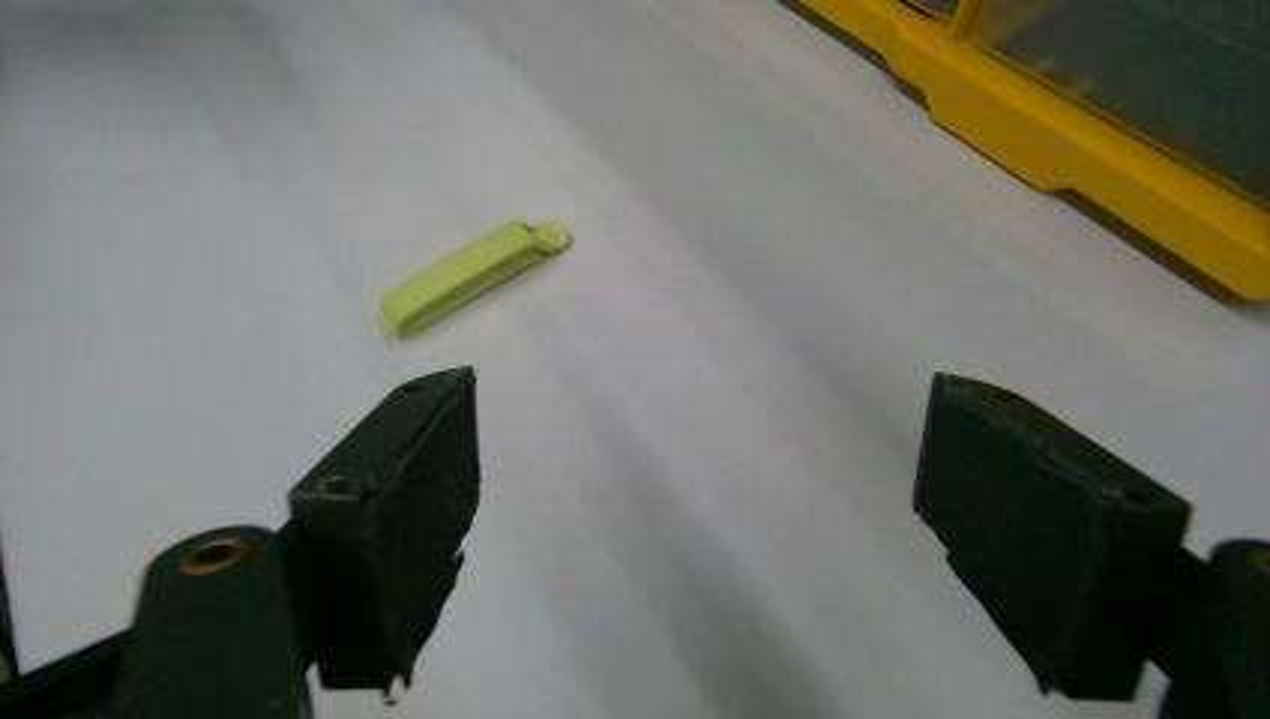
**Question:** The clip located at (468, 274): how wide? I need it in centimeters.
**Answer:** Just about 1.6 centimeters.

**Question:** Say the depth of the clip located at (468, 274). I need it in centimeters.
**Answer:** Somewhere near 20.9 centimeters.

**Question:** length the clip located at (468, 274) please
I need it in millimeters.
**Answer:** Around 68 millimeters, longest side.

